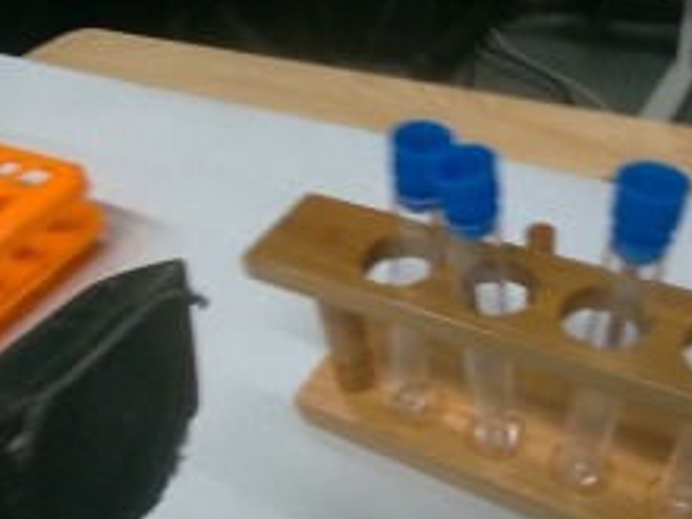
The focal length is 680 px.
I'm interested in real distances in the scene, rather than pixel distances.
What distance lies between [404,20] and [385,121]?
1.216 meters

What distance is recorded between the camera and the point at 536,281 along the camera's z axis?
18.0 centimetres

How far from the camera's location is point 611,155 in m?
0.387

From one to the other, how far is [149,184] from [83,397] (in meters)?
0.356

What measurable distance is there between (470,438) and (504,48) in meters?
1.776

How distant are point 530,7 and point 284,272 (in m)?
2.033

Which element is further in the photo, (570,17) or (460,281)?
(570,17)

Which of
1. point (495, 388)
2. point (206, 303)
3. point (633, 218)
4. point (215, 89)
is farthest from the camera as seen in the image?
point (215, 89)

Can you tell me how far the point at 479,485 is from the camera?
0.221 meters

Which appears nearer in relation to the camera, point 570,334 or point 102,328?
point 102,328

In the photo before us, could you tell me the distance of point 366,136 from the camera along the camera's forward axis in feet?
1.345

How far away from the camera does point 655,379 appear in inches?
5.85

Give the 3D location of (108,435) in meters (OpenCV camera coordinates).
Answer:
(-0.024, 0.018, 0.075)

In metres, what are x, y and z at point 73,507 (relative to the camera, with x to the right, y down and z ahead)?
(-0.026, 0.024, 0.070)

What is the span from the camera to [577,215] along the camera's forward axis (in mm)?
324

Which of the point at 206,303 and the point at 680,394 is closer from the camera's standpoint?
the point at 680,394

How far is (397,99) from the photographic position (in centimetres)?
48.0

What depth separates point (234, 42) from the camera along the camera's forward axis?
1.590 m

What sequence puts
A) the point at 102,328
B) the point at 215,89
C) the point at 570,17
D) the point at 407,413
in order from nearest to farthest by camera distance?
the point at 102,328 → the point at 407,413 → the point at 215,89 → the point at 570,17

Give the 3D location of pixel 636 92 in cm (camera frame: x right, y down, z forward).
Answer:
(69.9, -40.1, 155.8)

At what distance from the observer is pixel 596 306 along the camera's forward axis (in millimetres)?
171

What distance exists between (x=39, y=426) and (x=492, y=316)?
0.126m

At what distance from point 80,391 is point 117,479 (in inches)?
0.50
